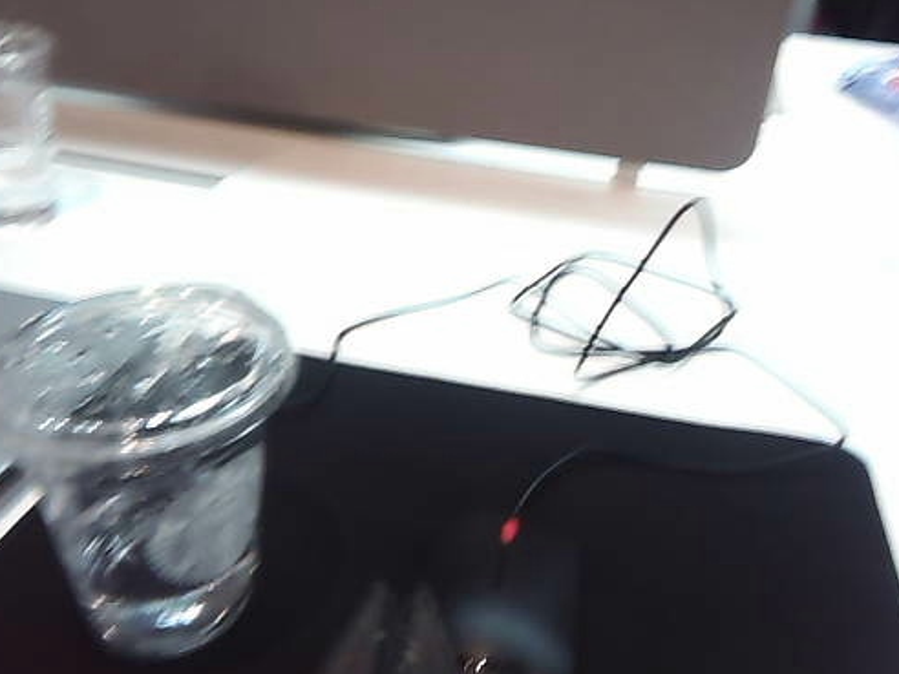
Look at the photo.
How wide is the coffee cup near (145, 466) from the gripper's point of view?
8.9 cm
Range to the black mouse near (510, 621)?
28.1 cm
